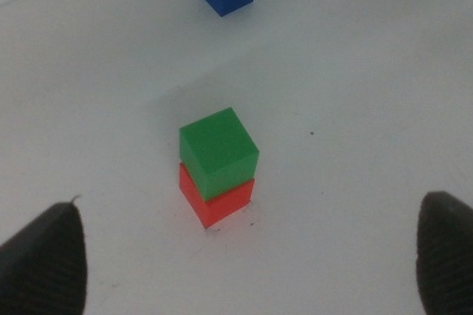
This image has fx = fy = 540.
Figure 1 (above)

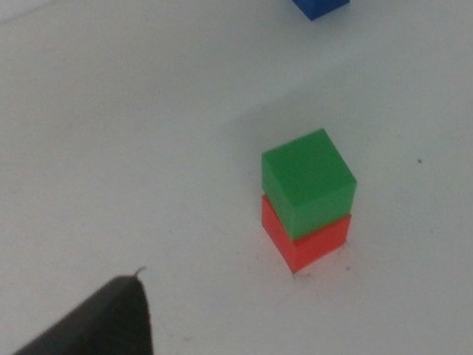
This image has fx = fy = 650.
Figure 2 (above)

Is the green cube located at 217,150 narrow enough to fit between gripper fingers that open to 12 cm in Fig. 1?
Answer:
yes
